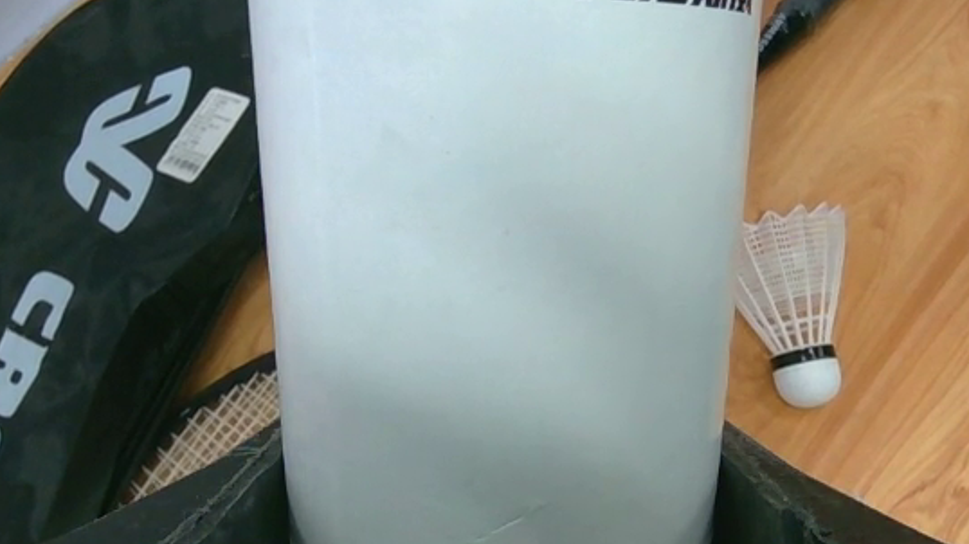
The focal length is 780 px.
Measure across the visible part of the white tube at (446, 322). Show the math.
Actual size ≈ 5.9 cm
Endpoints: (276, 322), (732, 322)
Apparent size = 732 − 276 = 456 px
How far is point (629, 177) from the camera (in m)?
0.085
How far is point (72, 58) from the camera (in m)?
0.498
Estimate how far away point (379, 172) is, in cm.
8.4
